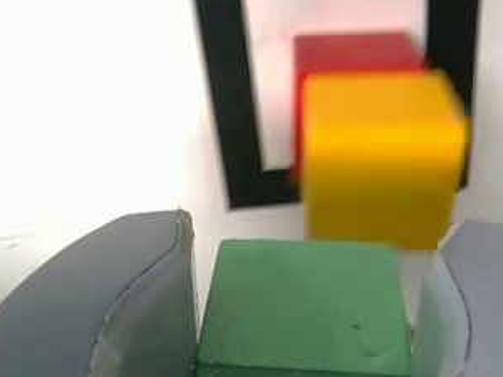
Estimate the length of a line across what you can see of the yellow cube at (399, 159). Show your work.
Physical span ≈ 4.2 cm
Endpoints: (302, 157), (465, 162)
Span in the image = √((465 - 302)² + (162 - 157)²) = 163 px
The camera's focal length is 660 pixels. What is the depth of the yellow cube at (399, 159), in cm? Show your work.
Depth = focal length · physical span / span in the image = 660 · 4.2 / 163 = 17.0 cm
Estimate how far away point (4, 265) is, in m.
0.314
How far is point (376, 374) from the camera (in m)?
0.108
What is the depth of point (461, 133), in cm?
16.7
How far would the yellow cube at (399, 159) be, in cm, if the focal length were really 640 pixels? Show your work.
Depth = focal length · physical span / span in the image = 640 · 4.2 / 163 = 16.5 cm
